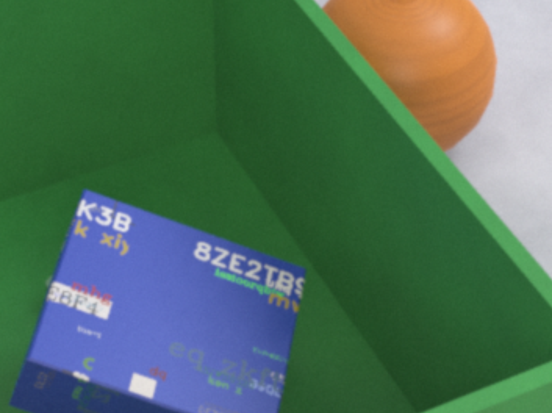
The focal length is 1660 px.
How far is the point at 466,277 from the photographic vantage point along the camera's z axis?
1.708 feet

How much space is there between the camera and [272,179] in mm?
657

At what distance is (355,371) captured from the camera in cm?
60.9

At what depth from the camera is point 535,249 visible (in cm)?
65.9

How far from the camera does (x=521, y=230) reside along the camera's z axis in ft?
2.19

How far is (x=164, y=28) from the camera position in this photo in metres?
0.65

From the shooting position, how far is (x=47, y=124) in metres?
0.66

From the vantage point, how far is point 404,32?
64.5cm
